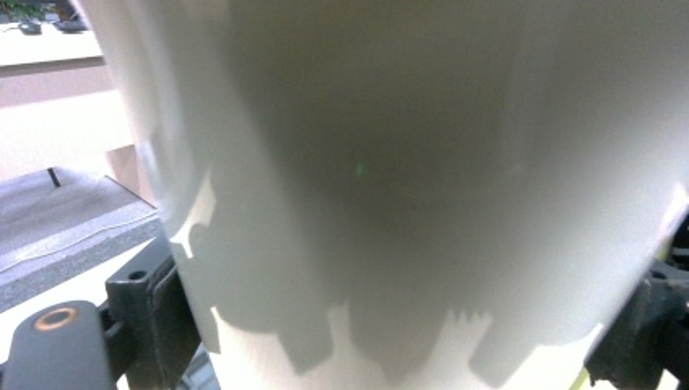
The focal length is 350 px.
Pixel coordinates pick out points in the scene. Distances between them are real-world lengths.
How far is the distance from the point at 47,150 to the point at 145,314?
165.4 cm

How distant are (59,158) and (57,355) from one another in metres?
1.675

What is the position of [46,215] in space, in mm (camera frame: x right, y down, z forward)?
(-1380, 99, 1624)

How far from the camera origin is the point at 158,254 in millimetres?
72

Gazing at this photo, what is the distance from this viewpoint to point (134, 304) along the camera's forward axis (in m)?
0.064

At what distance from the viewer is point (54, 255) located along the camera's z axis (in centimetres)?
138.8

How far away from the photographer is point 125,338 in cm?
6.4

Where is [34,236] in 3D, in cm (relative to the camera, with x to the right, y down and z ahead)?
(-131.6, 18.1, 149.1)

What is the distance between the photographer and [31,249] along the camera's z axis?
56.06 inches

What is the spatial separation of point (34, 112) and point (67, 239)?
547mm

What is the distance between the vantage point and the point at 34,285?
1.251 metres

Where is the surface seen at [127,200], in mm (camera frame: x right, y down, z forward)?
(-1084, 33, 1762)

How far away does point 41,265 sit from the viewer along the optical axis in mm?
1338

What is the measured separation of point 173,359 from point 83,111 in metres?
1.623

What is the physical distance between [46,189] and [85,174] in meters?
0.197

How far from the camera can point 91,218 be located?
1.621 m

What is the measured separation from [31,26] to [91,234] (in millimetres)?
813

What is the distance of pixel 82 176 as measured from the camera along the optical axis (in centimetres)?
195.9
